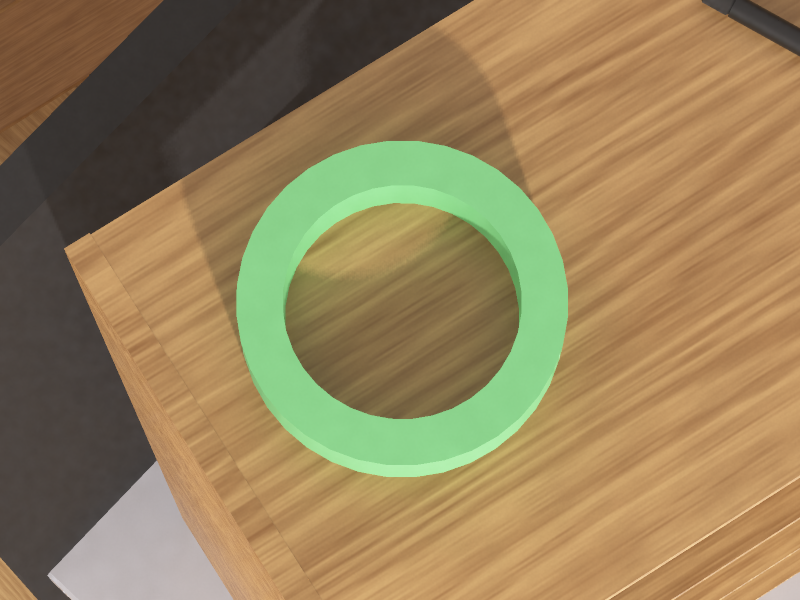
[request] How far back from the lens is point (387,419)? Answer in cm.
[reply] about 103.9 cm
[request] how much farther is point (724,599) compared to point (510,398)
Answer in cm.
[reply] about 61.2 cm
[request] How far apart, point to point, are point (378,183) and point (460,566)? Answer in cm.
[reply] about 12.5 cm
